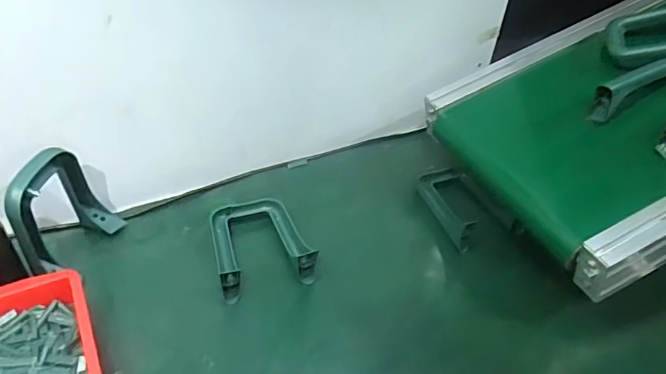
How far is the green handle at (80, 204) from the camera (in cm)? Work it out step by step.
Edge pixels: (56, 147), (109, 235)
Real span: about 12.7 cm
Span in the image = sqrt((109 - 56)^2 + (235 - 147)^2) = 103 px
Focal length: about 510 px
Depth = focal length * real span / span in the image = 510 * 12.7 / 103 = 62.9 cm
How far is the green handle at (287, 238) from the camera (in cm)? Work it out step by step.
Edge pixels: (218, 273), (318, 251)
Real span: about 14.1 cm
Span in the image = sqrt((318 - 218)^2 + (273 - 251)^2) = 102 px
Depth = focal length * real span / span in the image = 510 * 14.1 / 102 = 70.5 cm
